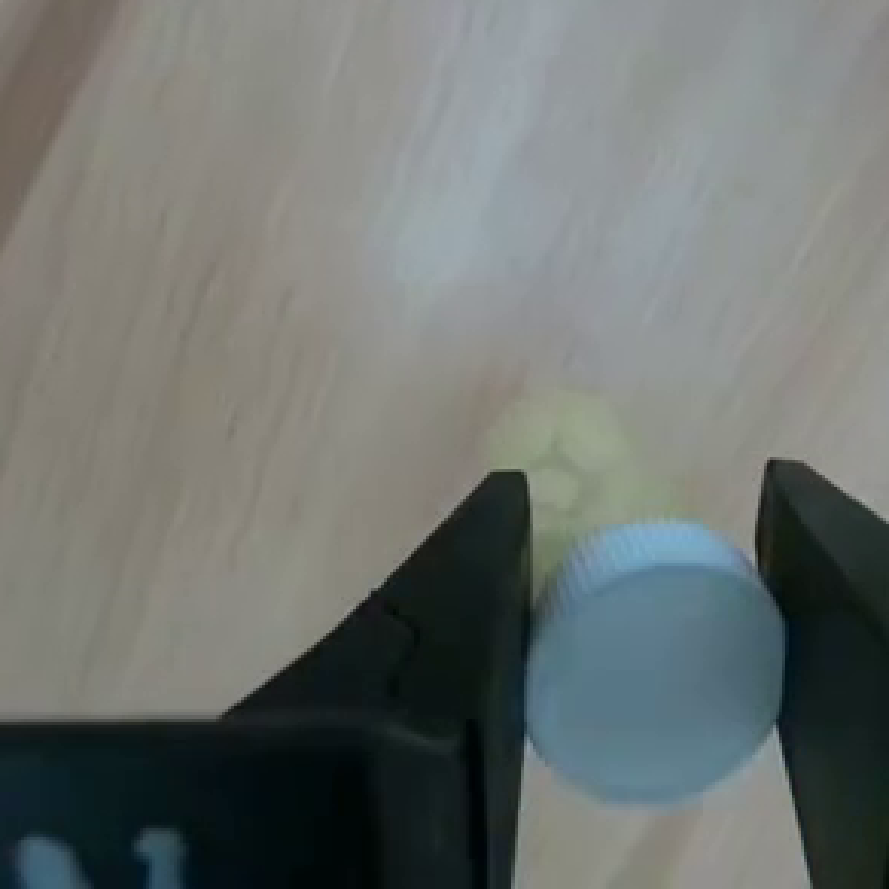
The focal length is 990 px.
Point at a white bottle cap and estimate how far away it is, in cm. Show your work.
Location: (662, 628)
Endpoints: (656, 522), (656, 802)
Apparent span = 802 - 522 = 280 px
Physical span ≈ 2.6 cm
Distance = focal length * physical span / apparent span = 990 * 2.6 / 280 = 9.2 cm
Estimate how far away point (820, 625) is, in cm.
7.0
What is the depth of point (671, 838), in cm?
18.4
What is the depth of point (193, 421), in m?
0.150
